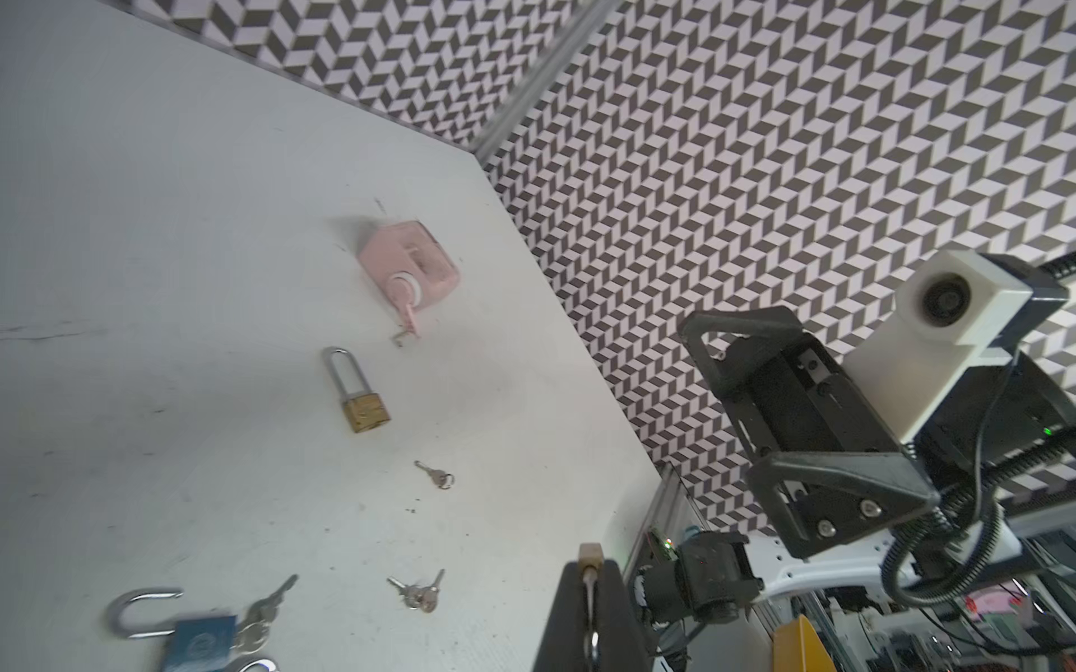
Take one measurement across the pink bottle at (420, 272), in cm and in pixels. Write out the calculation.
True span ≈ 7.7 cm
Edge pixels: (382, 290), (450, 260)
Span in pixels = √((450 − 382)² + (290 − 260)²) = 74 px
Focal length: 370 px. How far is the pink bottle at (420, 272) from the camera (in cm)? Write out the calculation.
Distance = focal length × true span ÷ span in pixels = 370 × 7.7 ÷ 74 = 38.5 cm
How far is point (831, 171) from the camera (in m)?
0.586
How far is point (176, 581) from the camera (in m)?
0.202
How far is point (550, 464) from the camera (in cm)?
48.8
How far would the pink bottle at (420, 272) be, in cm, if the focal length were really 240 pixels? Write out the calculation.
Distance = focal length × true span ÷ span in pixels = 240 × 7.7 ÷ 74 = 25.0 cm
